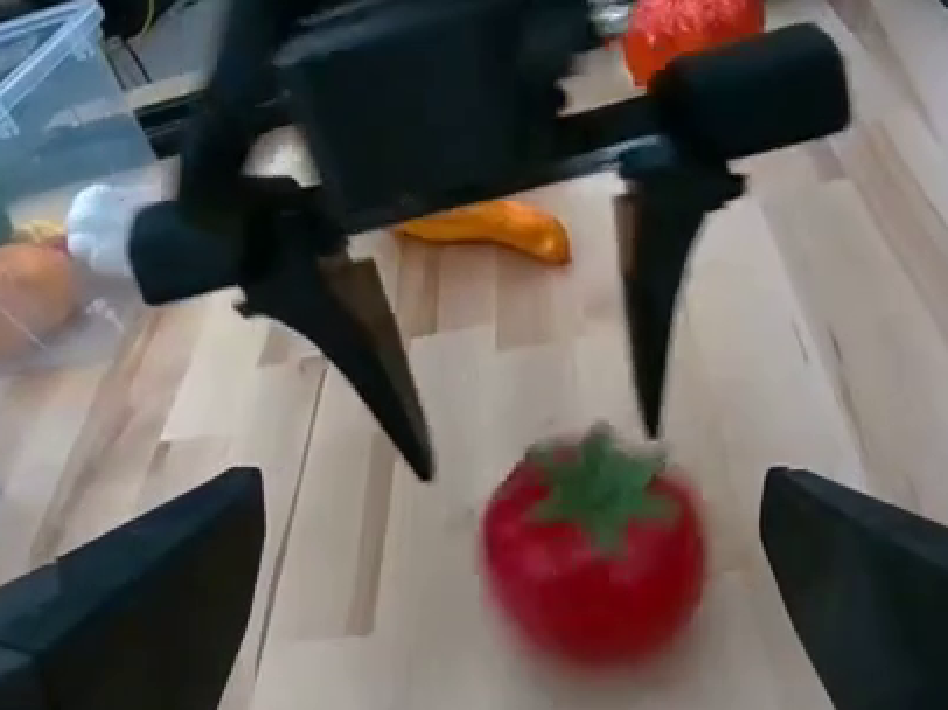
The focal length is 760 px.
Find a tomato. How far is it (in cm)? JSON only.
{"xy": [594, 554], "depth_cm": 20.5}
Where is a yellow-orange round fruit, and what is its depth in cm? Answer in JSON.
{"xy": [8, 293], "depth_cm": 41.3}
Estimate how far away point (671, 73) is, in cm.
18.7
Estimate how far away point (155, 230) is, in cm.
19.8
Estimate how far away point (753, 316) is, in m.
0.324
